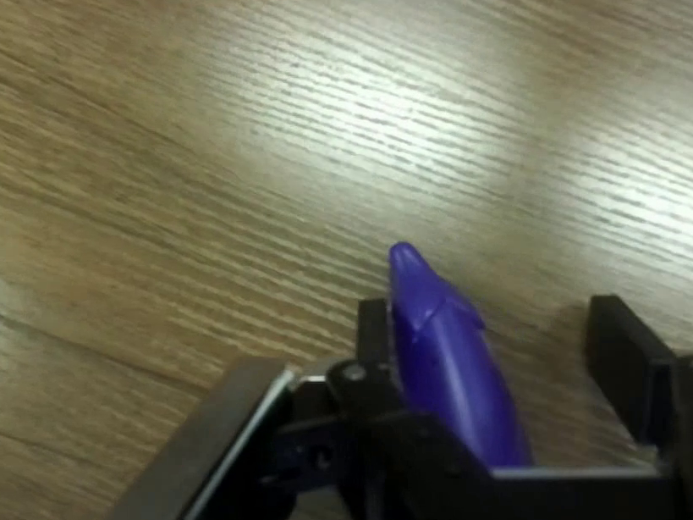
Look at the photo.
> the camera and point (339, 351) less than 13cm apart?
No.
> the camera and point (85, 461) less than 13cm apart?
No.
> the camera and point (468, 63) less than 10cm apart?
No.
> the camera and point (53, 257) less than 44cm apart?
Yes.
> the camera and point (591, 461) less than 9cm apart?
No.
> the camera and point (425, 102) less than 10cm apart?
No.
